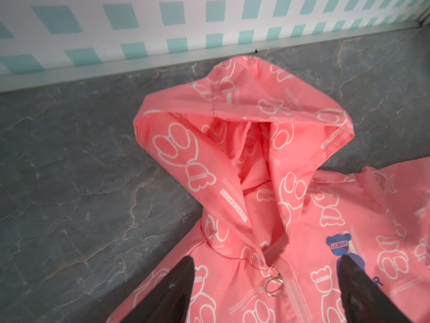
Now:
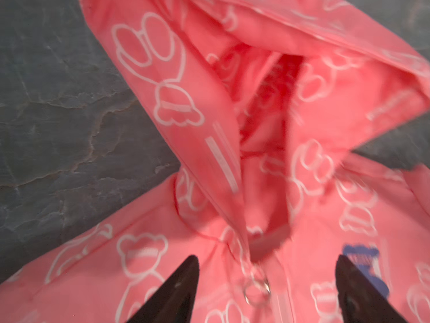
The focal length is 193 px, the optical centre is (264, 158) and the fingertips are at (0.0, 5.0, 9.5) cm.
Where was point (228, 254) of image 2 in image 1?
[249, 266]
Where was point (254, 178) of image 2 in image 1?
[255, 207]
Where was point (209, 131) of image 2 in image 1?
[221, 185]
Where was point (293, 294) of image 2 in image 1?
[299, 282]
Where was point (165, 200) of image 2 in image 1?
[199, 240]
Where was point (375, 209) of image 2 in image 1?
[340, 207]
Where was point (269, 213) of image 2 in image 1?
[270, 229]
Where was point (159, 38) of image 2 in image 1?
[180, 136]
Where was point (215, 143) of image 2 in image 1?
[226, 192]
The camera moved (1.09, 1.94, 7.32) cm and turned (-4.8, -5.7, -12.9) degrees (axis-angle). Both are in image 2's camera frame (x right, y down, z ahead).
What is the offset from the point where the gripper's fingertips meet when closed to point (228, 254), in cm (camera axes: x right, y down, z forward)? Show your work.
Match in image 1: (249, 266)
Lens distortion: small, but non-square pixels can throw off triangulation
Depth by eye ≈ 15.7 cm
Right of the camera ≈ -2.9 cm
Down from the camera ≈ 7.3 cm
From the fingertips = (right, down, depth) - fingertips = (-2.9, 7.3, 15.7) - (0.0, 5.0, 9.5) = (-2.9, 2.3, 6.2) cm
Would the fingertips close on that exact spot? no
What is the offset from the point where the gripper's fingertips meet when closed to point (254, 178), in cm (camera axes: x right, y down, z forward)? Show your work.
Match in image 1: (255, 207)
Lens distortion: small, but non-square pixels can throw off triangulation
Depth by eye ≈ 17.7 cm
Right of the camera = (x - centre x) * depth / focal length = (254 - 264) * 17.7 / 193 = -0.9 cm
Down from the camera = (y - centre y) * depth / focal length = (178 - 158) * 17.7 / 193 = 1.8 cm
From the fingertips = (right, down, depth) - fingertips = (-0.9, 1.8, 17.7) - (0.0, 5.0, 9.5) = (-0.9, -3.2, 8.2) cm
Would the fingertips close on that exact spot? no
